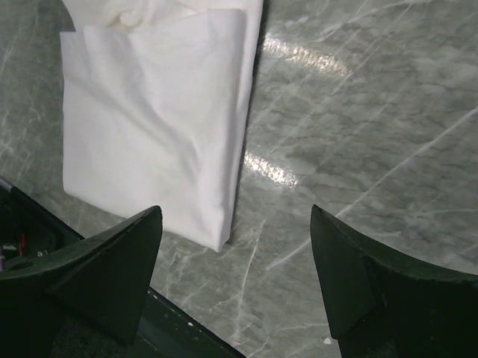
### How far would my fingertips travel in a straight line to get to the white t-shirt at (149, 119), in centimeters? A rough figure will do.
16 centimeters

